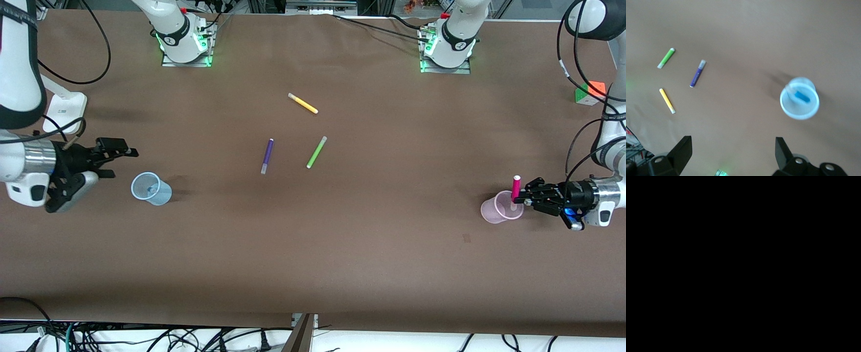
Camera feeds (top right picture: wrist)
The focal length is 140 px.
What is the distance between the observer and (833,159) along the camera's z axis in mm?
444

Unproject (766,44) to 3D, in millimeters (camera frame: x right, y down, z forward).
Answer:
(68, -136, 435)

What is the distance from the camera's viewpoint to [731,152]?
0.609 m

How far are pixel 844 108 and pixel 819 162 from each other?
0.668ft

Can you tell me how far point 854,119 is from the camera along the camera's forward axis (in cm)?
39.2

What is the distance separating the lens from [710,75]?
546 millimetres

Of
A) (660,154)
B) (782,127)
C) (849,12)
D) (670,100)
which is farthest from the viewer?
(660,154)

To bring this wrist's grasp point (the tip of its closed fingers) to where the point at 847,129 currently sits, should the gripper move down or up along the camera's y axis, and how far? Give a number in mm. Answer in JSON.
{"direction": "down", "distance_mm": 60}

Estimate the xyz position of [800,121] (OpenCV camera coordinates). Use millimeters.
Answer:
(181, 105, 454)

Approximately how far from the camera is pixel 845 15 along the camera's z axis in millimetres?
343

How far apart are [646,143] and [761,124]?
778 mm

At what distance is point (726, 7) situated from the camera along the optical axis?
45.5 cm

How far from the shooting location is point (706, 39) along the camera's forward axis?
1.688 feet

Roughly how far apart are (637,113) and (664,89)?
317mm

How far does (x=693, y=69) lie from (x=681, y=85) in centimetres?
10.7

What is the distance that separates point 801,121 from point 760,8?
0.368 meters

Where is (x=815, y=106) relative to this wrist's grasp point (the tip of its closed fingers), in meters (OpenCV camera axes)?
(0.183, -0.015, 0.179)

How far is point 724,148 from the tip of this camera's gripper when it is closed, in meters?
0.502

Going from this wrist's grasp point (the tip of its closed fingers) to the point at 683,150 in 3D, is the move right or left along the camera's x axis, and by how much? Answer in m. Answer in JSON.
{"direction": "left", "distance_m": 0.045}

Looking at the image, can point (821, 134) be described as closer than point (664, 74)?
Yes

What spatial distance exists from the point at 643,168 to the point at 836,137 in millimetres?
483

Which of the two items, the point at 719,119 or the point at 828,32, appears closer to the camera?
the point at 828,32

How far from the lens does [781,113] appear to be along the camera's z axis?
474mm

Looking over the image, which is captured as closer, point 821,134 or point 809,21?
point 809,21

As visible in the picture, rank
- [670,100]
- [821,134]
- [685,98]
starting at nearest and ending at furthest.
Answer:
[821,134], [685,98], [670,100]

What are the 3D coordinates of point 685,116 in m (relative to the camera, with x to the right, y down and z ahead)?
(-0.276, 0.131, 0.665)

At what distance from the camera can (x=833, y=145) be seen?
1.421 feet
